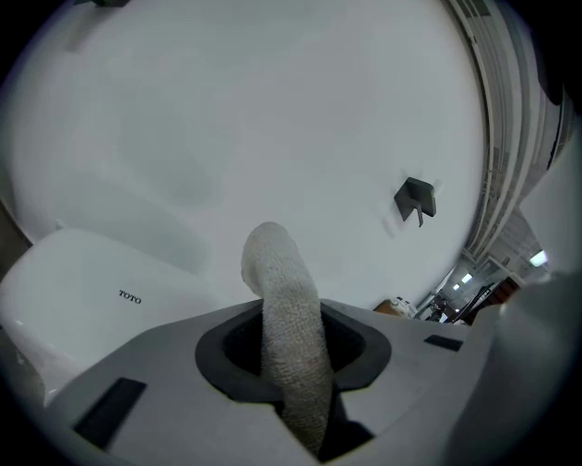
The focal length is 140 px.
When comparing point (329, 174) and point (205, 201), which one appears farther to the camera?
point (329, 174)

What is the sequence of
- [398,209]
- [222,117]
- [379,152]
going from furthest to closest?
[398,209] → [379,152] → [222,117]

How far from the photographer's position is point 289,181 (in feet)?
1.023

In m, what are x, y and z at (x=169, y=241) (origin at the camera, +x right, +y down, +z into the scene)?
(-0.299, 0.021, 0.276)

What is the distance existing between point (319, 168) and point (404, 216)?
471 millimetres

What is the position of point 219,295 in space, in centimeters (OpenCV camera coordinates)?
(-23.3, 20.4, 39.9)

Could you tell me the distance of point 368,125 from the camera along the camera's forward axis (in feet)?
0.944

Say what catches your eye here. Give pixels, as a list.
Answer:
- cloth (279, 275)

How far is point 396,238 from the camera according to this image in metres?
0.568

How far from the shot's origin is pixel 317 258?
45.9 cm

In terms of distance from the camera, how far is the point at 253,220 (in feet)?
1.085

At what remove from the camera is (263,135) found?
247mm

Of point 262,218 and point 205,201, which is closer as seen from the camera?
point 205,201

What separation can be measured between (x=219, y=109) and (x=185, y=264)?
375 mm

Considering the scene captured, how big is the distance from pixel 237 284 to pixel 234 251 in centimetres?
12.4

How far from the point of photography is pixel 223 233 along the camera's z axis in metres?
0.323

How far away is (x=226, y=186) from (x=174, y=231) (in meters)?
0.168

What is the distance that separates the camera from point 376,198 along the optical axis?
417 millimetres
